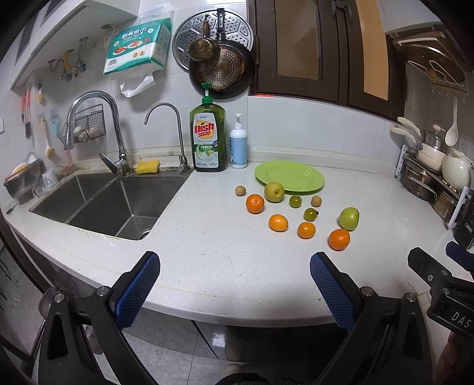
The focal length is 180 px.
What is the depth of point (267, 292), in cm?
23.9
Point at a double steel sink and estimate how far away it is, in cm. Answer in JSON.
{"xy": [104, 204], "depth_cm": 56.6}
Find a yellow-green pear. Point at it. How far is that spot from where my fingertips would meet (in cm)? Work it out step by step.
Where the fingertips would meet: pixel (234, 248), depth ≈ 13.1 cm
Yellow-green pear: pixel (274, 192), depth ≈ 42.0 cm
Forward = object depth − fingertip depth = 42.0 − 13.1 = 28.9 cm
Right of the fingertips ≈ 9.3 cm
Down from the fingertips ≈ -5.6 cm
Straight-line distance = √(forward² + right² + down²) = √(28.9² + 9.3² + (-5.6)²) = 30.9 cm
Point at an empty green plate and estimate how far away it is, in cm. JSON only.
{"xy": [289, 175], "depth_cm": 56.7}
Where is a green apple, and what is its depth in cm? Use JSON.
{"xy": [349, 218], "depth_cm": 32.4}
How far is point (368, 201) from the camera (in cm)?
44.1
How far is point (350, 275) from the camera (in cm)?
24.6
